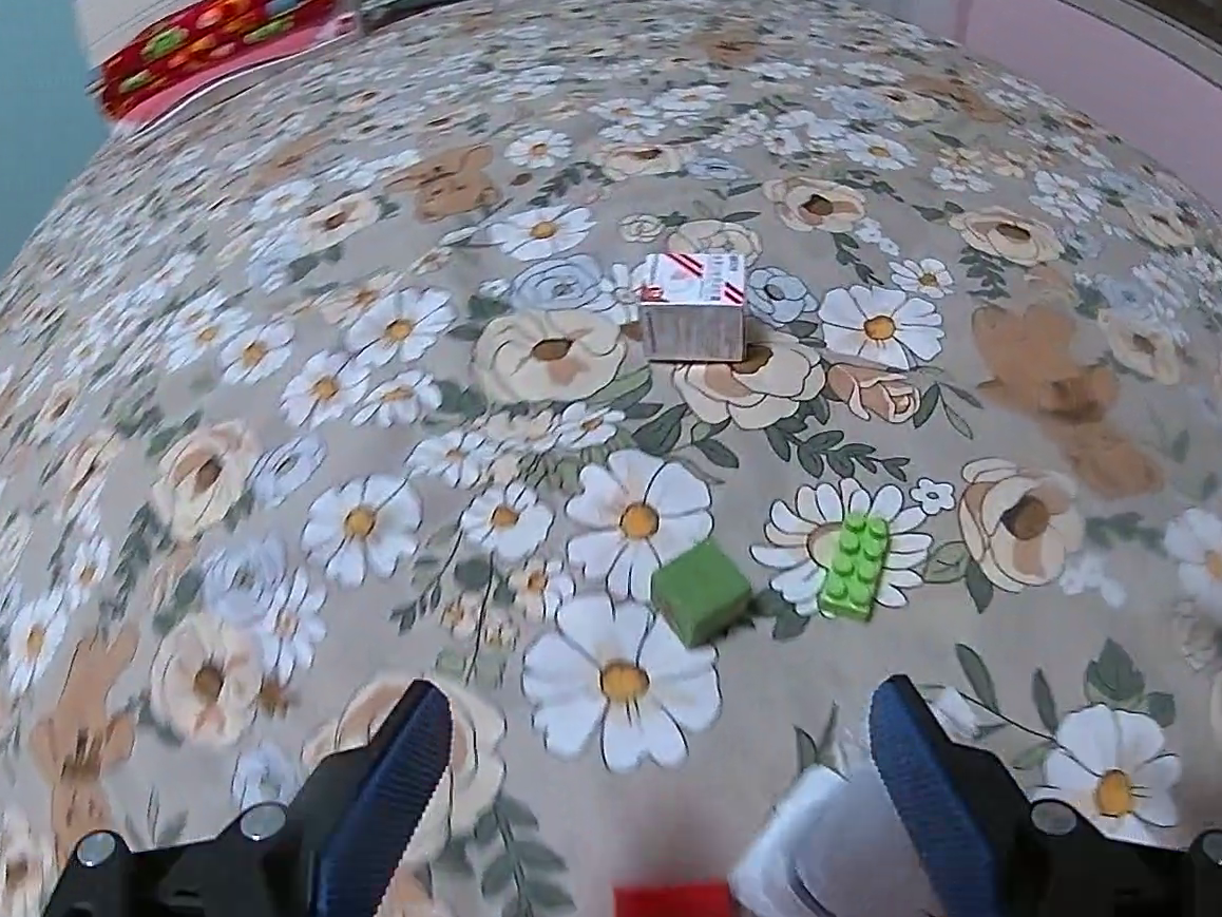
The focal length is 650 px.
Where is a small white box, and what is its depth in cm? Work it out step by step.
Position in the image: (690, 294)
Endpoints: (640, 307), (744, 307)
Apparent size = 744 − 640 = 104 px
Real size ≈ 5.4 cm
Distance = focal length × real size ÷ apparent size = 650 × 5.4 ÷ 104 = 33.8 cm
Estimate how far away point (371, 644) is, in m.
0.270
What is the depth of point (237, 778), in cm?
23.2
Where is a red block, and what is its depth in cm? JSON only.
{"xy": [690, 909], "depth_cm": 19.3}
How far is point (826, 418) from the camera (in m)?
0.331
